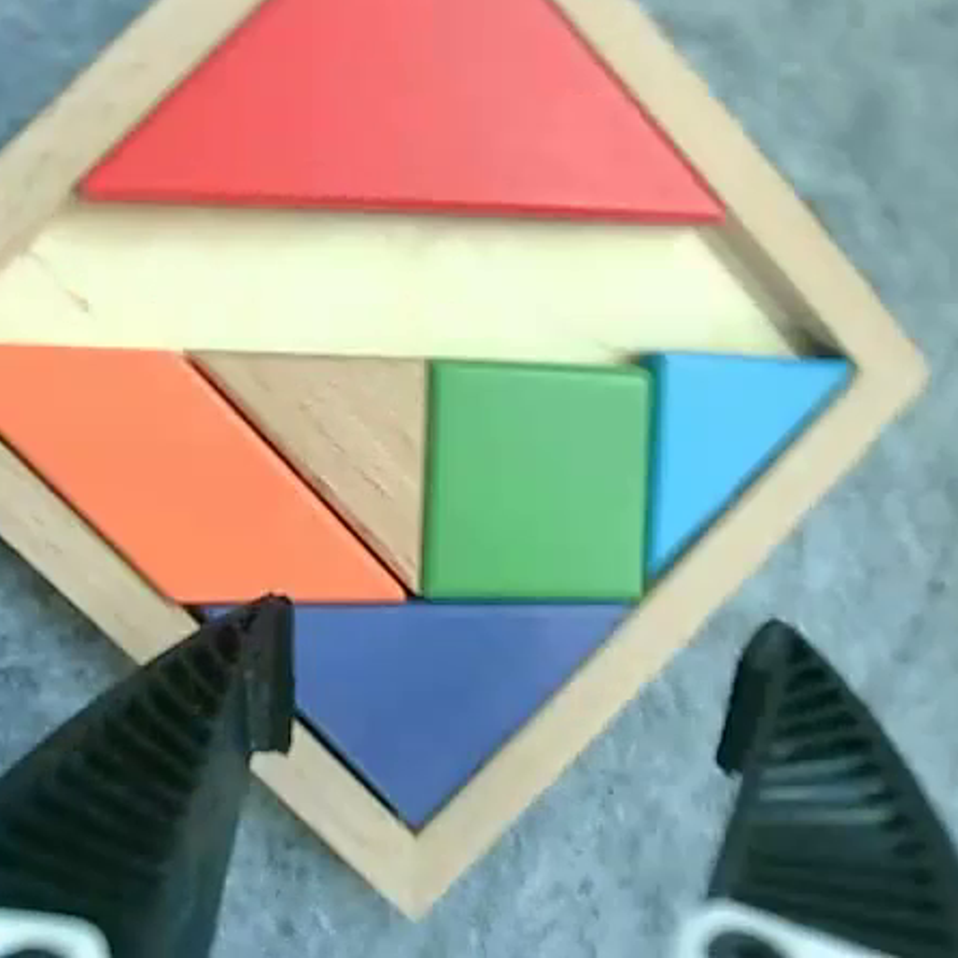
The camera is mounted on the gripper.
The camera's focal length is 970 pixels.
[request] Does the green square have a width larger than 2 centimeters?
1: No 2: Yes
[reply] 2
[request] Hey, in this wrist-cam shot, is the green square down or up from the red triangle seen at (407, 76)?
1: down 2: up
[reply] 1
